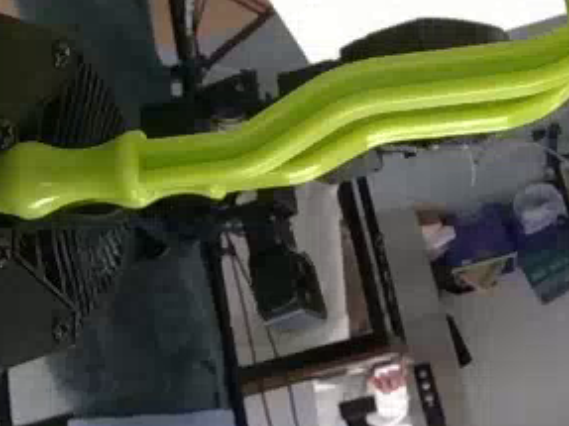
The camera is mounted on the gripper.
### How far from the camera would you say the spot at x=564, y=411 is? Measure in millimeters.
4666 mm

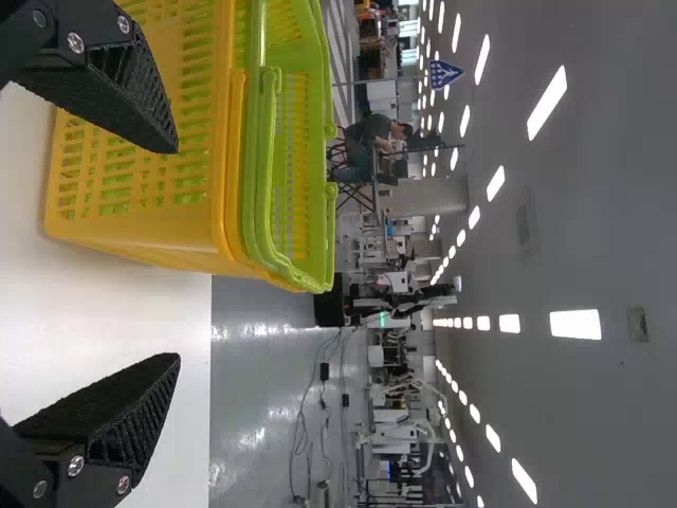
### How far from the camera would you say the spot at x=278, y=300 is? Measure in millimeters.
3350 mm

